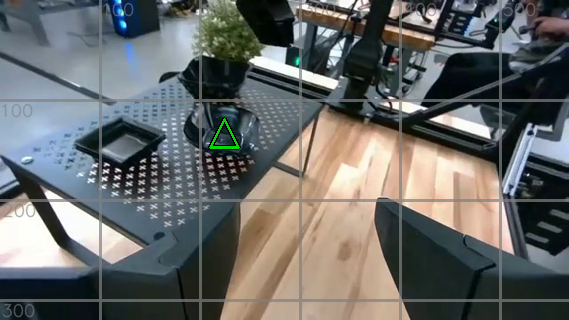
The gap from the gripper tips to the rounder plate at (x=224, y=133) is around nine inches.
